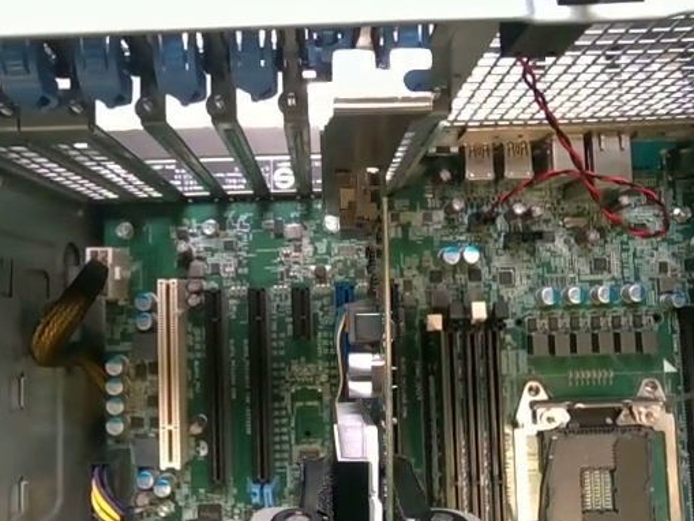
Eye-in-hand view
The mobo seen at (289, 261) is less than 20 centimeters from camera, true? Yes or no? no
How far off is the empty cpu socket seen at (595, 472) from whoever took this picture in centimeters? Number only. 25.5
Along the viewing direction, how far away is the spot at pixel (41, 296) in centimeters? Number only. 20.9
